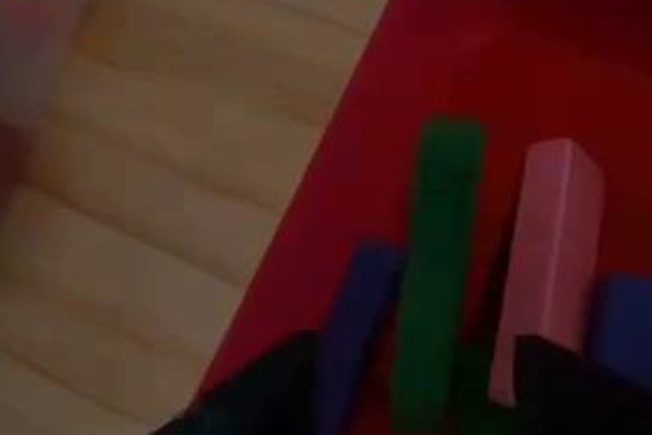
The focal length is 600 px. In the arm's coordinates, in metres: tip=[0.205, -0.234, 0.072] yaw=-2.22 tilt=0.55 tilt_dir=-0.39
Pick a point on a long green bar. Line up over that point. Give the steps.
Long green bar: at (439, 249)
Where the gripper would land: (436, 353)
Error right in the picture ≈ 0.001 m
Error up in the picture ≈ 0.025 m
Picture right, in the arm's axes = (cos(yaw), sin(yaw)) = (cos(-2.22), sin(-2.22)) = (-0.605, -0.797)
Picture up, in the arm's axes = (-sin(yaw), cos(yaw)) = (0.797, -0.605)
Move = error right × picture right + error up × picture up = 0.001 × (-0.605, -0.797) + 0.025 × (0.797, -0.605) = (0.019, -0.016) m
New position = tip + move = (0.205, -0.234) + (0.019, -0.016) = (0.224, -0.250) m
Distance to move = √(0.019² + (-0.016)²) = 0.025 m
Lined up before the move (within 0.02 m)? 0.025 ≥ 0.02, so no
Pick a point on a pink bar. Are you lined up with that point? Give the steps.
Pink bar: at (555, 249)
Where the gripper would land: (436, 353)
Error right in the picture ≈ 0.030 m
Error up in the picture ≈ 0.027 m
Picture right, in the arm's axes = (cos(yaw), sin(yaw)) = (cos(-2.22), sin(-2.22)) = (-0.605, -0.797)
Picture up, in the arm's axes = (-sin(yaw), cos(yaw)) = (0.797, -0.605)
Move = error right × picture right + error up × picture up = 0.030 × (-0.605, -0.797) + 0.027 × (0.797, -0.605) = (0.003, -0.040) m
New position = tip + move = (0.205, -0.234) + (0.003, -0.040) = (0.208, -0.274) m
Distance to move = √(0.003² + (-0.040)²) = 0.040 m
Lined up (within 0.02 m)? 0.040 ≥ 0.02, so no
